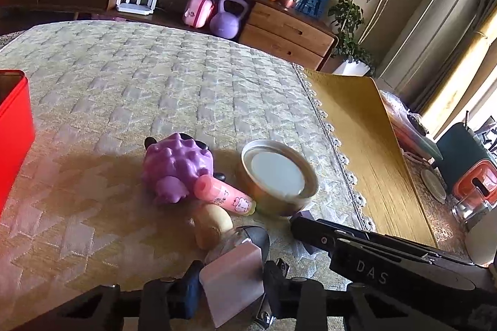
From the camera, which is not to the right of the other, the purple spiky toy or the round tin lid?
The purple spiky toy
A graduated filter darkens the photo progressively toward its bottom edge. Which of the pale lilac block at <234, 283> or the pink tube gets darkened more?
The pale lilac block
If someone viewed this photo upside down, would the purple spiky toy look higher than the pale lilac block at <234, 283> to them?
No
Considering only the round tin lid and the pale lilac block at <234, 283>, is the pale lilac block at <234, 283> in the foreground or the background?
The foreground
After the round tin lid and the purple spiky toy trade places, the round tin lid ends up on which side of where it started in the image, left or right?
Left
